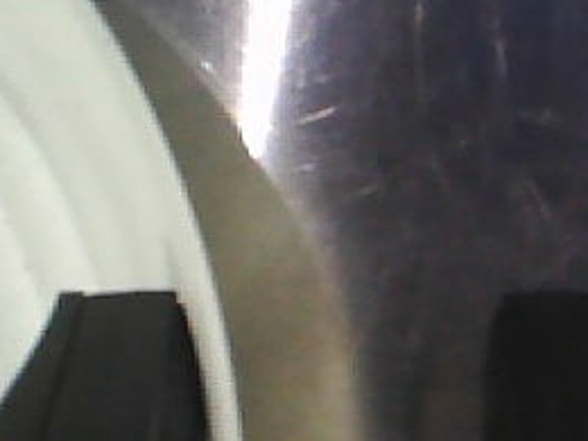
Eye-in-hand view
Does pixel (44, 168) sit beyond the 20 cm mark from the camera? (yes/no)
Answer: No.
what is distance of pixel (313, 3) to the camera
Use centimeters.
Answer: 15.5 cm.
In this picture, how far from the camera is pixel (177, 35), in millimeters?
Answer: 160 mm.
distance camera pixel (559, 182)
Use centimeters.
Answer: 14.7 cm.
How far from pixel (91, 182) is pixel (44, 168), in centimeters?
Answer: 0.7 cm.
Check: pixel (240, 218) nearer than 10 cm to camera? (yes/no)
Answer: No.
